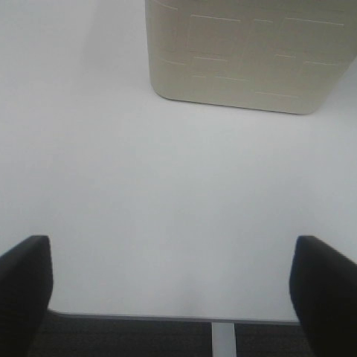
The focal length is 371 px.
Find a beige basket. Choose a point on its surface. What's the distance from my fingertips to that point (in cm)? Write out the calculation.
Where the fingertips would meet: at (172, 262), depth ≈ 12.0 cm
Beige basket: at (261, 52), depth ≈ 38.1 cm
Forward = object depth - fingertip depth = 38.1 - 12.0 = 26.1 cm
Right of the fingertips ≈ 9.1 cm
Down from the fingertips ≈ -14.7 cm
Distance = sqrt(forward^2 + right^2 + down^2) = sqrt(26.1^2 + 9.1^2 + (-14.7)^2) = 31.3 cm
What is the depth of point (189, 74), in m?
0.423
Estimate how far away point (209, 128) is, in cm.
45.0
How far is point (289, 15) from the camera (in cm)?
34.0
